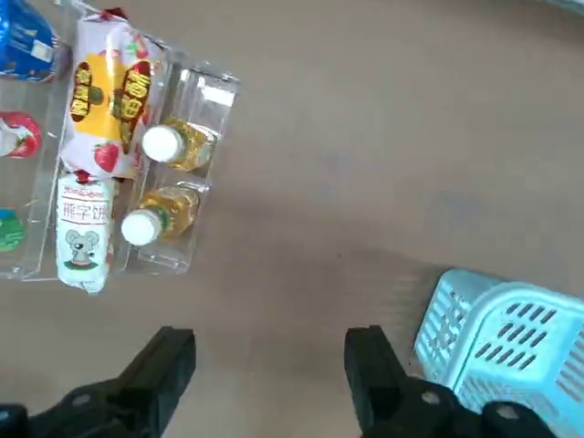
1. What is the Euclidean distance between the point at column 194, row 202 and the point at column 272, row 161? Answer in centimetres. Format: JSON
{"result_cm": 13.5}
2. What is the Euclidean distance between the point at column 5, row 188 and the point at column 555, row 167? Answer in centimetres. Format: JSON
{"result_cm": 86.9}
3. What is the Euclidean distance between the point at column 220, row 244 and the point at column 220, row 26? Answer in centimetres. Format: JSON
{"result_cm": 33.0}
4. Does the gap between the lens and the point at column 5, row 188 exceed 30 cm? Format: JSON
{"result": true}
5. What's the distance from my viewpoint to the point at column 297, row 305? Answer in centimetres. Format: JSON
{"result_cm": 60.2}
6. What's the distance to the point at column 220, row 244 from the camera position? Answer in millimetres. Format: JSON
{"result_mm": 579}
